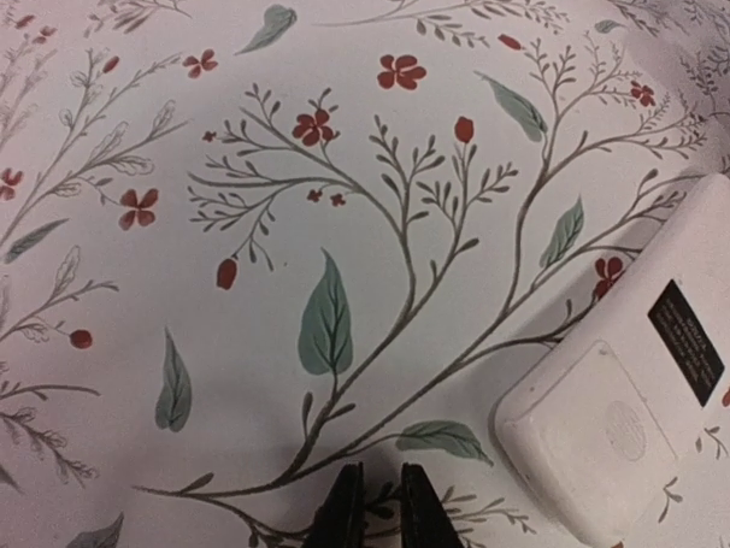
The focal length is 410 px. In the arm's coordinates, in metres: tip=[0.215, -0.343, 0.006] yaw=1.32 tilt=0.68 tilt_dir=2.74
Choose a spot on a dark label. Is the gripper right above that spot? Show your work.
Dark label: pixel (678, 326)
Going straight down, the gripper lands at: (381, 479)
Error right in the image ≈ 0.084 m
Error up in the image ≈ 0.036 m
Image right, in the arm's axes = (cos(yaw), sin(yaw)) = (cos(1.32), sin(1.32)) = (0.248, 0.969)
Image up, in the arm's axes = (-sin(yaw), cos(yaw)) = (-0.969, 0.248)
Move = error right × image right + error up × image up = 0.084 × (0.248, 0.969) + 0.036 × (-0.969, 0.248) = (-0.014, 0.090) m
Goal = tip + move = (0.215, -0.343) + (-0.014, 0.090) = (0.201, -0.253) m
Distance to move = √((-0.014)² + 0.090²) = 0.091 m
Lined up (within 0.02 m)? 0.091 ≥ 0.02, so no
